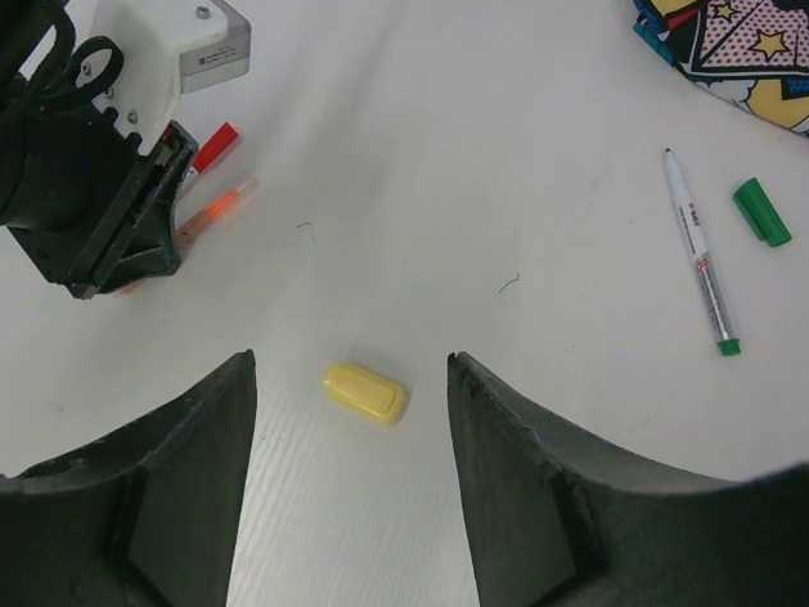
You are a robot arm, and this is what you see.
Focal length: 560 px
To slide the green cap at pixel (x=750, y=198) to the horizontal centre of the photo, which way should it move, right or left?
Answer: left
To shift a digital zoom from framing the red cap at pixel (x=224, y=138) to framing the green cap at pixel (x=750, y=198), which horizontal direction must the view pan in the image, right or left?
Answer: right
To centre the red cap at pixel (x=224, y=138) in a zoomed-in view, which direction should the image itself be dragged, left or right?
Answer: right
